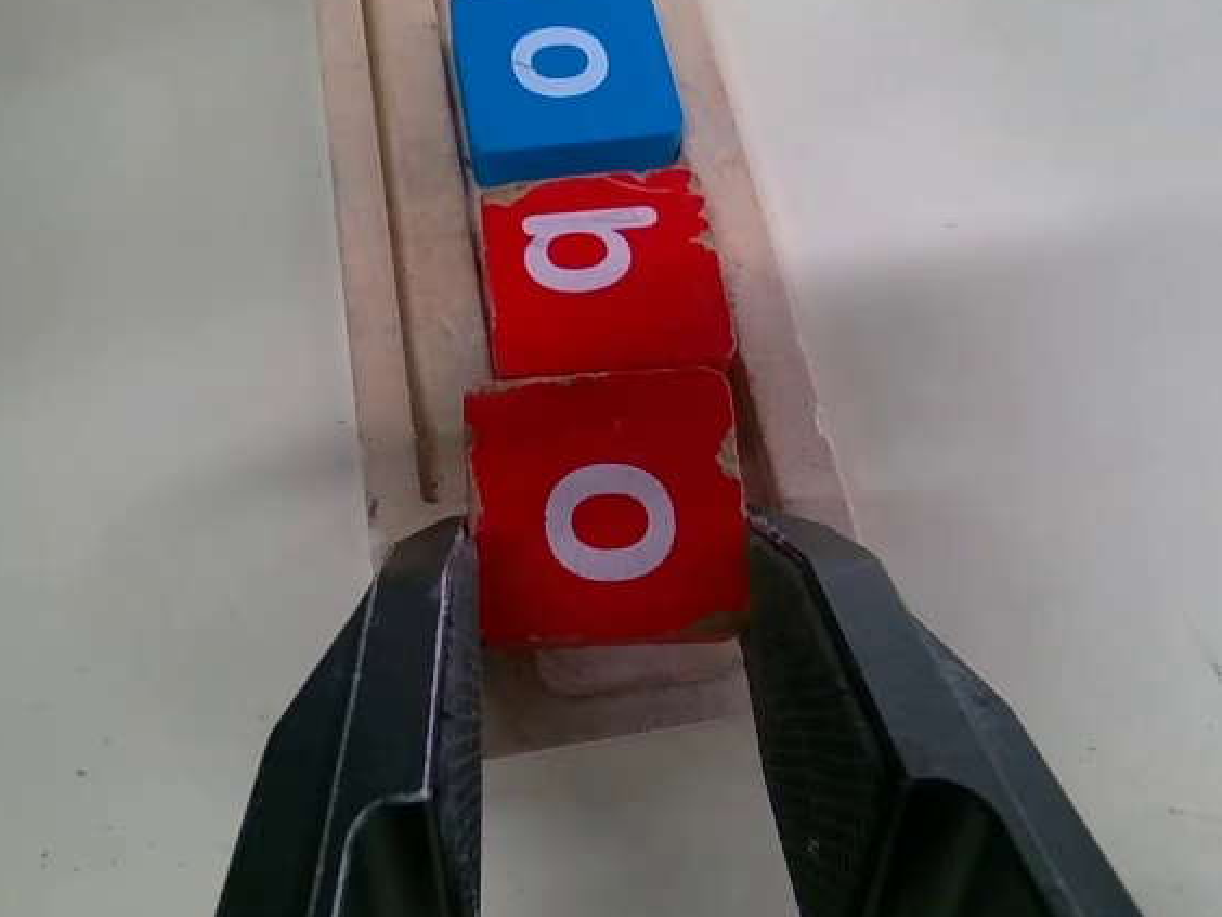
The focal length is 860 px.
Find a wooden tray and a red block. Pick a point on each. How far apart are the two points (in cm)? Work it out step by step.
Wooden tray: pixel (404, 191), depth ≈ 12.9 cm
Red block: pixel (607, 506), depth ≈ 9.6 cm
Offset across the image ≈ 5.4 cm
Depth offset = 12.9 - 9.6 = 3.3 cm
Distance = sqrt(offset across the image^2 + depth offset^2) = sqrt(5.4^2 + 3.3^2) = 6.3 cm
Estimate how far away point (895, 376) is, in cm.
12.1
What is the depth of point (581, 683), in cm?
10.4
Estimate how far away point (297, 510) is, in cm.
11.6
